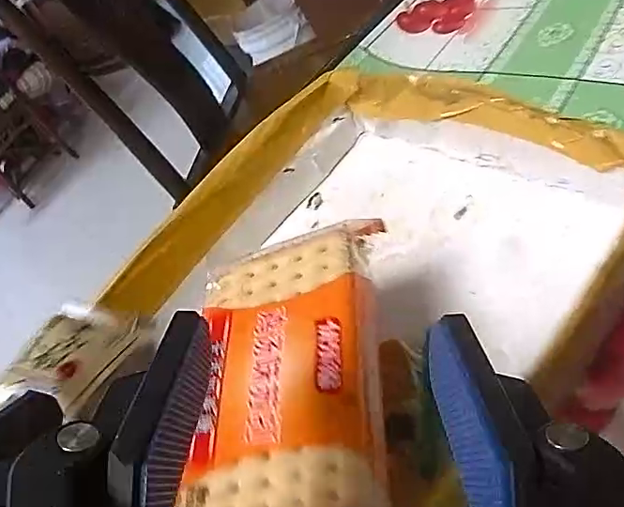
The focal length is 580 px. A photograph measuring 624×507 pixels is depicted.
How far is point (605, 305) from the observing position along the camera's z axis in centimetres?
15.5

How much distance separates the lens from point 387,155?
11.25 inches

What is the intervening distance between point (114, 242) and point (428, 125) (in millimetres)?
1992

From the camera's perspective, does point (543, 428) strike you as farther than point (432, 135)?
No

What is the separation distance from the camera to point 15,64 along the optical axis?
2.779m

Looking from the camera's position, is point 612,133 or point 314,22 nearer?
point 612,133

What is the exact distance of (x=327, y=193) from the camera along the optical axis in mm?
294

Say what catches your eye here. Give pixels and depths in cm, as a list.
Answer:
- tray (541, 122): 20.0 cm

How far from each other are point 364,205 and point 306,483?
16.5 cm

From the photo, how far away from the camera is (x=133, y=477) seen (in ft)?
0.260

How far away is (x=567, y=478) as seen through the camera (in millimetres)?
70

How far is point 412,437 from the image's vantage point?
0.568 ft

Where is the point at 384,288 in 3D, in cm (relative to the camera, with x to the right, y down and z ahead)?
(3.0, 1.5, 23.8)

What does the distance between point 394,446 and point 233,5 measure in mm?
2055

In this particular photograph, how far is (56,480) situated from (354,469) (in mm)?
75

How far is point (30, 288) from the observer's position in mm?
2243

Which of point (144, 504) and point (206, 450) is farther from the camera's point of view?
point (206, 450)

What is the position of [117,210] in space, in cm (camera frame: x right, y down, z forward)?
(-77.9, -15.9, 223.1)
